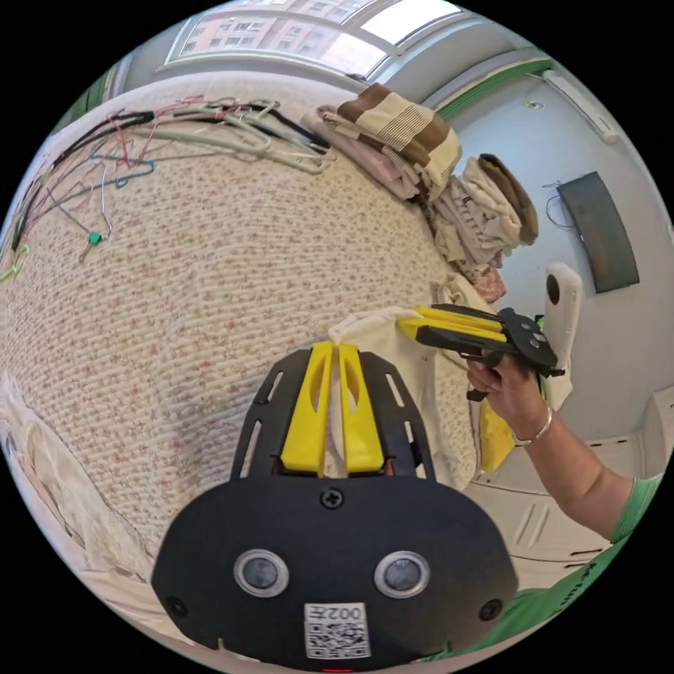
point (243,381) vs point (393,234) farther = Point (393,234)
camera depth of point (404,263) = 44.2 centimetres
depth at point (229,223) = 24.4 centimetres
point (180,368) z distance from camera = 19.1 centimetres
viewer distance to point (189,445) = 18.1 centimetres
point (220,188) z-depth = 23.5 centimetres
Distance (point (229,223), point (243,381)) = 23.9 centimetres
